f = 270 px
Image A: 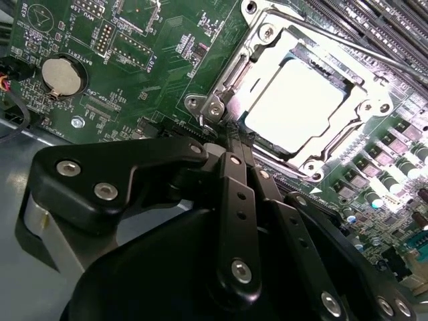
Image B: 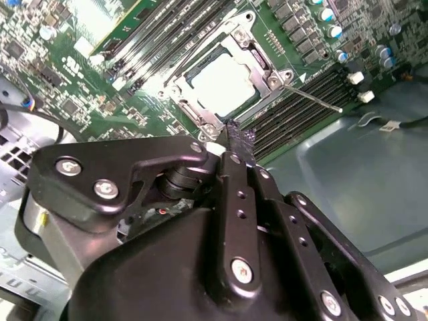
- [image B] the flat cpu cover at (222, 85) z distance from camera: 8.6 in
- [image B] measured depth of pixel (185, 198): 4.7 in
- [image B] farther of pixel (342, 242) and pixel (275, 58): Pixel (275, 58)
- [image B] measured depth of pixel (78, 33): 8.2 in
